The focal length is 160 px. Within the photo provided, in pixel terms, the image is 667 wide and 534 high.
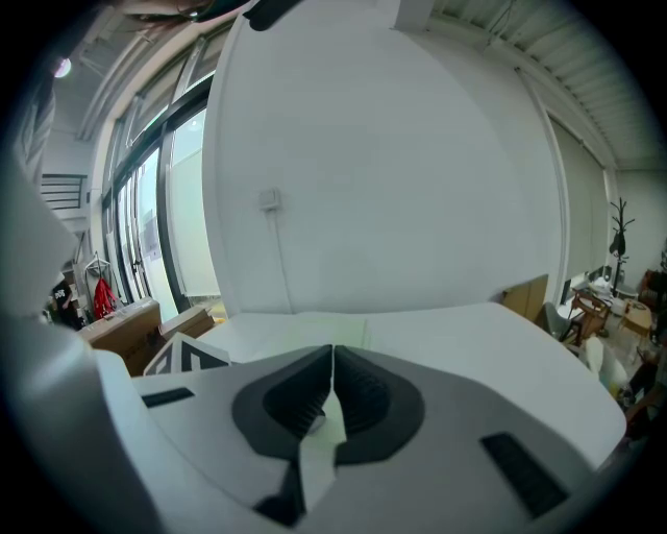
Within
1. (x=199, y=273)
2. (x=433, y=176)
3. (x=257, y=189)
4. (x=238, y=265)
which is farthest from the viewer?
(x=199, y=273)

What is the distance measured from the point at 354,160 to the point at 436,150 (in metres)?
0.35

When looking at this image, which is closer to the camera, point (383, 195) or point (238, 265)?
point (383, 195)

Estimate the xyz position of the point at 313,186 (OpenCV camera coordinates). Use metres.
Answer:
(-0.102, -0.327, 0.576)

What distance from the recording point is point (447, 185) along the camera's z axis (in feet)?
1.71

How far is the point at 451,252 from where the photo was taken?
574mm

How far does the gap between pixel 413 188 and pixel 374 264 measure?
34.1 cm

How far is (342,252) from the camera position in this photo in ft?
2.03

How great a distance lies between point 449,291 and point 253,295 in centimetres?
91.3

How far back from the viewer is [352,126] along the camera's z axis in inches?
19.90

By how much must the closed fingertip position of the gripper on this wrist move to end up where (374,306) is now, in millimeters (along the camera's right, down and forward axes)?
(161, 109, 544)

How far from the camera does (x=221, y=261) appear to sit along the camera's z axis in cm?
65.6

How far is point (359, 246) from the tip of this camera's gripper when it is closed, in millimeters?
528

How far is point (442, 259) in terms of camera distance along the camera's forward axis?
583 millimetres

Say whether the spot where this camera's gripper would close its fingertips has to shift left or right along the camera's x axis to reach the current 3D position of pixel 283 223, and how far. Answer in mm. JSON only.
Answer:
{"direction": "left", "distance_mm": 222}

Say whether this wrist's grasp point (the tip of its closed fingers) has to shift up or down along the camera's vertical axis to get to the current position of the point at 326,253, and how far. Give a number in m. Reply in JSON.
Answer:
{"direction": "up", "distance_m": 0.111}

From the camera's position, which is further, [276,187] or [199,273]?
[199,273]

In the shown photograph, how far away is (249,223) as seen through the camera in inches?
24.87

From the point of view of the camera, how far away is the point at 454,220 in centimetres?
54.6

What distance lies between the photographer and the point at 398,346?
381 millimetres

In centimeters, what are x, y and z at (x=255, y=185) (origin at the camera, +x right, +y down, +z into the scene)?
(-36.4, -36.6, 59.3)

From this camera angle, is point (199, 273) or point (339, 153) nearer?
point (339, 153)

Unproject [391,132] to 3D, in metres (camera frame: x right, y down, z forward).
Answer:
(0.212, -0.547, 0.497)

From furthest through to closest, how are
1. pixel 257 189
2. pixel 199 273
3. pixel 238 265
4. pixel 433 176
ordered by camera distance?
pixel 199 273, pixel 238 265, pixel 257 189, pixel 433 176

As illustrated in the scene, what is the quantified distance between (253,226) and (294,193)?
9.27 inches

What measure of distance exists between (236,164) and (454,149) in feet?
3.23

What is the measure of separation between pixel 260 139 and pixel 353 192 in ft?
1.66
